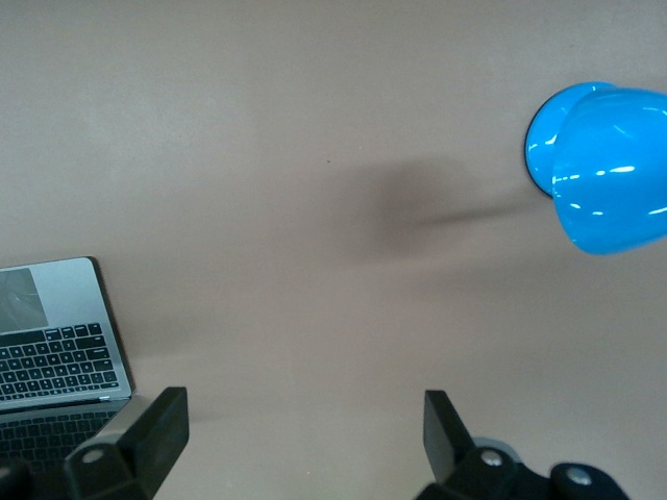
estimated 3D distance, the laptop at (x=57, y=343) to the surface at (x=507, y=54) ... 70 cm.
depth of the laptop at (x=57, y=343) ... 55 cm.
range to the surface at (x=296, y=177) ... 51 cm.
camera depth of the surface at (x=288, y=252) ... 53 cm.
